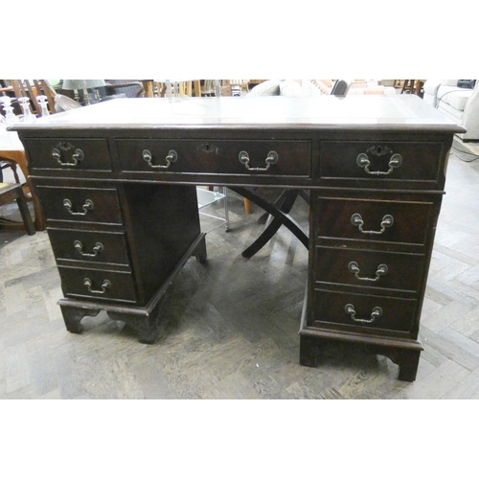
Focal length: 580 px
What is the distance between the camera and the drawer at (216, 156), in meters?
1.767 meters.
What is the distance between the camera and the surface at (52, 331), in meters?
2.250 meters.
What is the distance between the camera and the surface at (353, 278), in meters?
1.848 meters.
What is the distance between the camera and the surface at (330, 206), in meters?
1.761 meters.
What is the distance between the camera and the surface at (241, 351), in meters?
2.116 meters.
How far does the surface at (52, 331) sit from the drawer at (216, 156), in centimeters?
About 101.3 centimeters apart.
